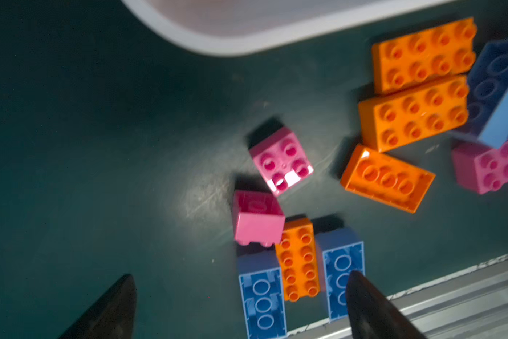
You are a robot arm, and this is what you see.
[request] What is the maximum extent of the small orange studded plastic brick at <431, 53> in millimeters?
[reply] I make the small orange studded plastic brick at <431, 53> about 69 mm.
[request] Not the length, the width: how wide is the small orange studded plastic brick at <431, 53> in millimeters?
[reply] Roughly 32 mm.
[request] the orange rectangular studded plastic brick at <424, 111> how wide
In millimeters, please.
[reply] Around 33 mm, I'd say.
